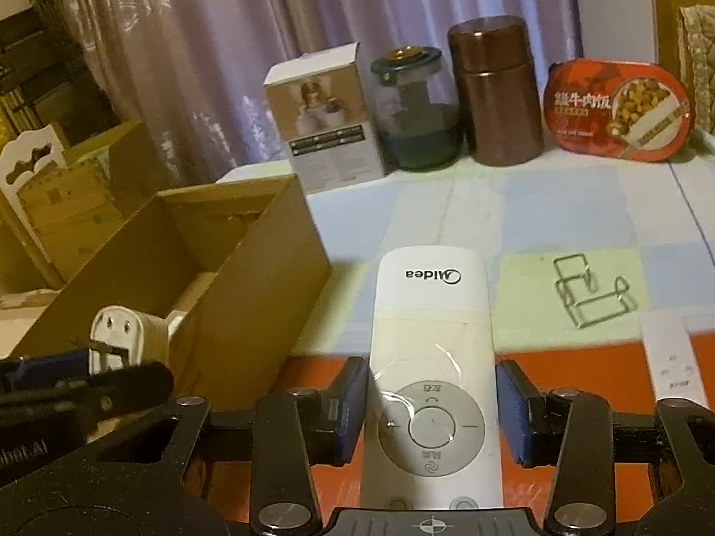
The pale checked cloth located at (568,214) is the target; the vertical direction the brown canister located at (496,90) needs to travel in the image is down.
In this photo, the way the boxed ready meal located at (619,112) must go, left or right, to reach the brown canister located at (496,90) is left.
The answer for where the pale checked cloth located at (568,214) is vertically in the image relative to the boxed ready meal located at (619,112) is down.
